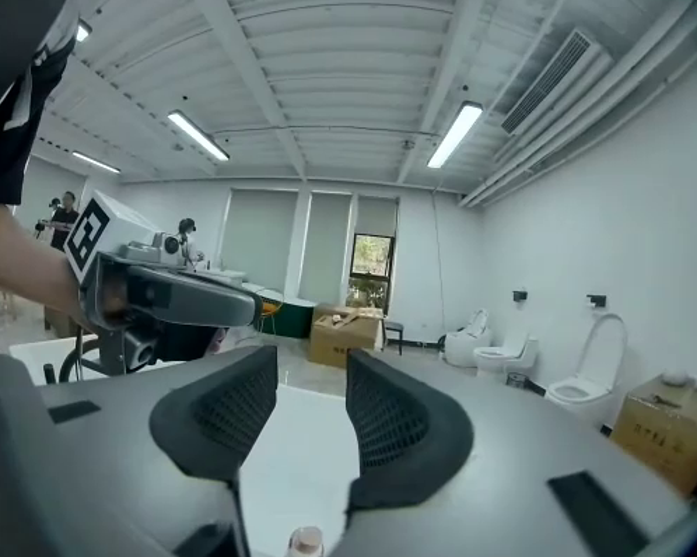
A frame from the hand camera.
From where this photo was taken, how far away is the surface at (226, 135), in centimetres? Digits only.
255
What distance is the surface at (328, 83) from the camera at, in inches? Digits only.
66
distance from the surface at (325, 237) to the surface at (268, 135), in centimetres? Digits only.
212
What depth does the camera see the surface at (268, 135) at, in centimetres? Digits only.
263
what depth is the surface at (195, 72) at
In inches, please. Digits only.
50
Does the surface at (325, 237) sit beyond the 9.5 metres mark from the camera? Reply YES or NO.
NO.
